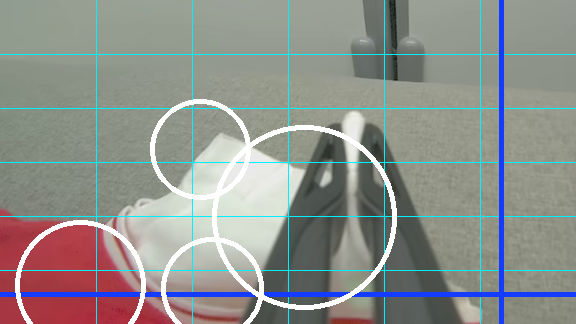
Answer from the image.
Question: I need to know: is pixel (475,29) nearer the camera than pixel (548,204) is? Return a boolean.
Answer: False

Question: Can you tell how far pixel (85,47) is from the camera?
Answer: 835 millimeters.

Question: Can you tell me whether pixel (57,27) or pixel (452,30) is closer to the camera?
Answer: Pixel (452,30).

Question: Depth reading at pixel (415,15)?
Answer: 512 millimeters.

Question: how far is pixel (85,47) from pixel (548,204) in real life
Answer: 879 millimeters.

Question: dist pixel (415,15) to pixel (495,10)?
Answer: 107 millimeters.

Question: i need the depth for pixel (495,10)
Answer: 459 millimeters.

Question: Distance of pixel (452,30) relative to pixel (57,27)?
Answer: 756 millimeters.

